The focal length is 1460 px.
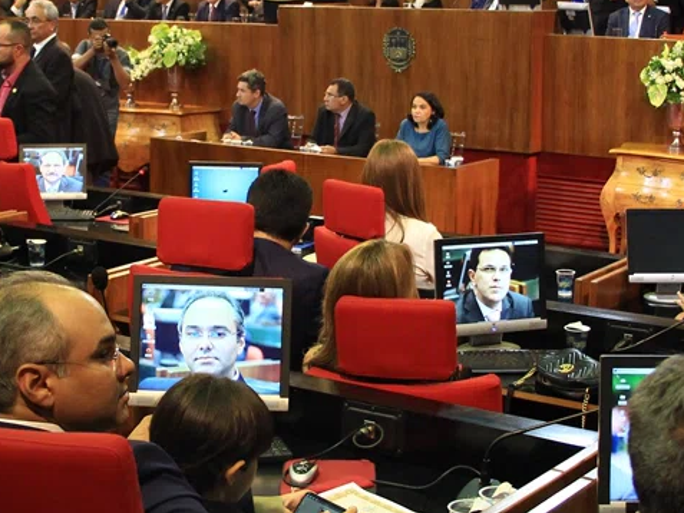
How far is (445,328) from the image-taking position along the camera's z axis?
397 centimetres

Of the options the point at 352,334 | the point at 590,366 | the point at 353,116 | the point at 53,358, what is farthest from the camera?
the point at 353,116

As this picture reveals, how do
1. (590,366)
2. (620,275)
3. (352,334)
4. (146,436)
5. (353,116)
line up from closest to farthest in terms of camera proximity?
1. (146,436)
2. (352,334)
3. (590,366)
4. (620,275)
5. (353,116)

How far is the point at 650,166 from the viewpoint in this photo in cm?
924

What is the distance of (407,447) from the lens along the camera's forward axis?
149 inches

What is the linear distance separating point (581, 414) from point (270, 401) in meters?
1.15

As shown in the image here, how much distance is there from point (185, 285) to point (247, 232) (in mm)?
1182

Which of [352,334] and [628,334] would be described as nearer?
[352,334]

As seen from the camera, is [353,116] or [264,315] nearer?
[264,315]

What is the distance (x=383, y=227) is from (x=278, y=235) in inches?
28.4

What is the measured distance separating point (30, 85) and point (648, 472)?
22.1ft

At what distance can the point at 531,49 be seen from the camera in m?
9.77

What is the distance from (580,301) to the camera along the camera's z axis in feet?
19.7

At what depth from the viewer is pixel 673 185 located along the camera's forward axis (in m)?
9.14

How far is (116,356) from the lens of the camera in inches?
117

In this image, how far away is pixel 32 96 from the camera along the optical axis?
826 centimetres

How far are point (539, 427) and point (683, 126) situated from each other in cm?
603

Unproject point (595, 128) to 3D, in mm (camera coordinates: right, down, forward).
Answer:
(1676, -851, 9711)

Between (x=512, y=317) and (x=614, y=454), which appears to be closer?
(x=614, y=454)

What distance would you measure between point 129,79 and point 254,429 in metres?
9.00

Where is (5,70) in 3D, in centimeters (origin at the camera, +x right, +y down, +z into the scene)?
(-195, -108, 835)

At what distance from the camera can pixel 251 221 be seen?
521 centimetres

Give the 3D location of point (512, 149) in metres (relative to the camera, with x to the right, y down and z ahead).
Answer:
(1.16, -0.73, 9.99)
